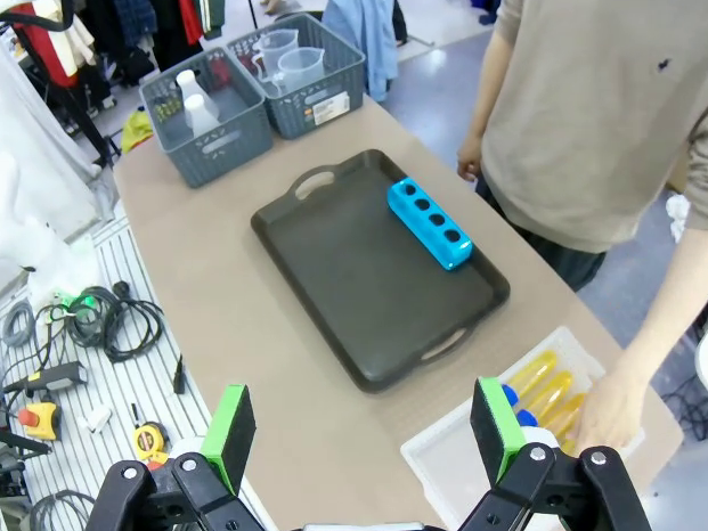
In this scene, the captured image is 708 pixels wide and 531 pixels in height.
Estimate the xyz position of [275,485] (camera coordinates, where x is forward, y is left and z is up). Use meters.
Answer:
(0.533, 0.114, -0.318)

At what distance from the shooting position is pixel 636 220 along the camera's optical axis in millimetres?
639

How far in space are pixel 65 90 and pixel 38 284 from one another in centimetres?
157.9

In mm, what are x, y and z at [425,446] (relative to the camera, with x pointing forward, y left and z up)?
(543, -102, -256)

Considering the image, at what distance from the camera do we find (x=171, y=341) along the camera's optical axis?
2.631ft

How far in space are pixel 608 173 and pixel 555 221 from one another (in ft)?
0.504

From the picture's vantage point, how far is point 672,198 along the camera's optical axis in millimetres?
1729

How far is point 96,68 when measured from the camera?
2.219 meters

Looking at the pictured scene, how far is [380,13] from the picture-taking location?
166.3 centimetres

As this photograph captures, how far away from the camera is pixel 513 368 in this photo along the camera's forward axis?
1.730ft

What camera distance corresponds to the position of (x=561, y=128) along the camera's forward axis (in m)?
0.563

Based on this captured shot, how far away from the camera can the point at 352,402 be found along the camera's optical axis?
1.923ft

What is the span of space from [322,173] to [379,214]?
15.1 cm

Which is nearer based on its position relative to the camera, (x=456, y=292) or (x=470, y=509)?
(x=470, y=509)

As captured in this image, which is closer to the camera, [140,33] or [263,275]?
[263,275]

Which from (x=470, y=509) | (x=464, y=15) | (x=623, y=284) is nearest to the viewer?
(x=470, y=509)

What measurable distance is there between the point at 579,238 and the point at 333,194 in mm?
473

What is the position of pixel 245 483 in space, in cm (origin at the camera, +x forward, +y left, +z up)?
(64.1, 19.1, -38.2)

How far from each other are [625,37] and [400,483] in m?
0.670

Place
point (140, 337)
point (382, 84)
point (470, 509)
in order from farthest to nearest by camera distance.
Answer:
point (382, 84) → point (140, 337) → point (470, 509)

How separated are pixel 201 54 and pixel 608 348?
3.442ft

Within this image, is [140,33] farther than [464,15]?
No

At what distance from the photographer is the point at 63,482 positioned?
0.654m
